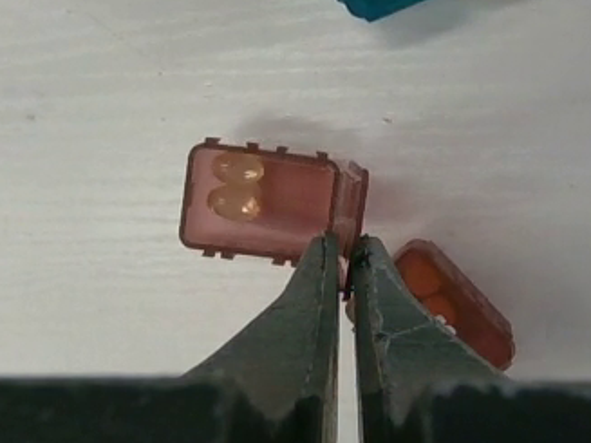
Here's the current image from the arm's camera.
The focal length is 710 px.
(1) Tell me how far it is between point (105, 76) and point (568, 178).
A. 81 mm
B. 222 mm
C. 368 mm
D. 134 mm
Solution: D. 134 mm
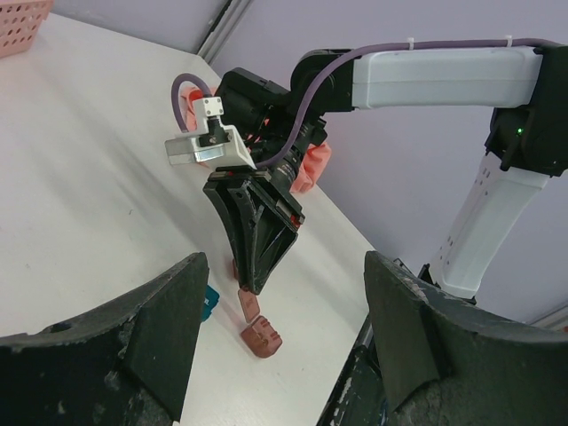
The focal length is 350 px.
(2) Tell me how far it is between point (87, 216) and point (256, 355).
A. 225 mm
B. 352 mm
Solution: A. 225 mm
